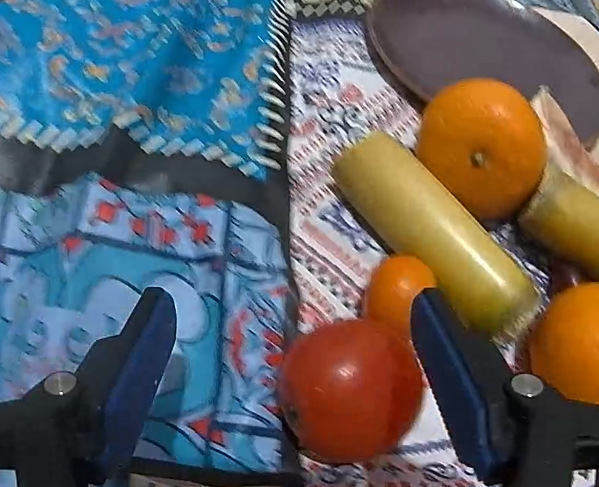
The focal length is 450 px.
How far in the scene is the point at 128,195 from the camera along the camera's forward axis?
0.183 meters

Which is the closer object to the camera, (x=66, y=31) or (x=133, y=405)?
(x=133, y=405)

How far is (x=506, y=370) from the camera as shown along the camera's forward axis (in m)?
0.081

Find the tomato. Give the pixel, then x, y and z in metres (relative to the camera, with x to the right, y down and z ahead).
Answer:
(351, 388), at (0.015, 0.043, 0.127)

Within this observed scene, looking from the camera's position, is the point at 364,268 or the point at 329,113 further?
the point at 329,113

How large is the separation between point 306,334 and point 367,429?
1.44 inches

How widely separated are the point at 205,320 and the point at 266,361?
3.0 centimetres

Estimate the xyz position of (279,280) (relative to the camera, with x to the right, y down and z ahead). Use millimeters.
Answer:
(-8, 15, 183)

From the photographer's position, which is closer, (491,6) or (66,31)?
(66,31)

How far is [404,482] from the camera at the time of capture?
0.467 feet

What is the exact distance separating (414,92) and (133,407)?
22.7cm

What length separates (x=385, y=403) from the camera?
128 mm

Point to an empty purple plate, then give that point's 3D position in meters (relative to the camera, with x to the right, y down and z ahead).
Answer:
[481,46], at (0.143, -0.148, 0.301)

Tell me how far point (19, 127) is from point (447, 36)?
29.6 cm

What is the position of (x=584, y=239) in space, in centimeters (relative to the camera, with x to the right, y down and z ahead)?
(13.7, 0.3, 18.4)

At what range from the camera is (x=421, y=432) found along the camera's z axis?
0.156m

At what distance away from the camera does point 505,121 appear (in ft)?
0.596

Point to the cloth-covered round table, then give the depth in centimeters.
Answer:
(118,61), 22.7 centimeters

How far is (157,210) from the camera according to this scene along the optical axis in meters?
0.186

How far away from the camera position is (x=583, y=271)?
19.3 cm
